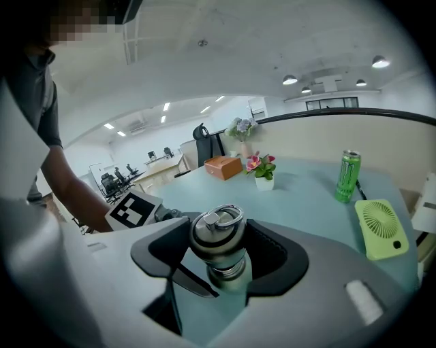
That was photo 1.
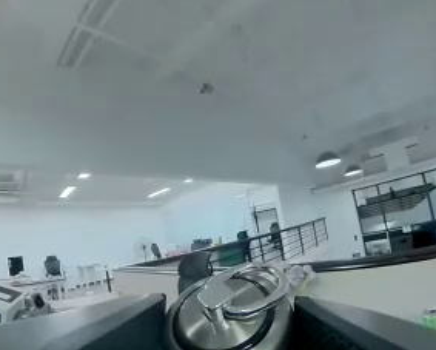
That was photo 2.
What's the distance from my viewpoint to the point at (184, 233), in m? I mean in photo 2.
5.8 metres
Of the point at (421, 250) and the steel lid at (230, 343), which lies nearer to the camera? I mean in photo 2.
The steel lid at (230, 343)
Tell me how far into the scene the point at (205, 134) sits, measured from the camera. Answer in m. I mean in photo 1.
1.1 metres
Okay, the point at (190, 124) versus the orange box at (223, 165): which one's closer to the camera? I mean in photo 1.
The orange box at (223, 165)
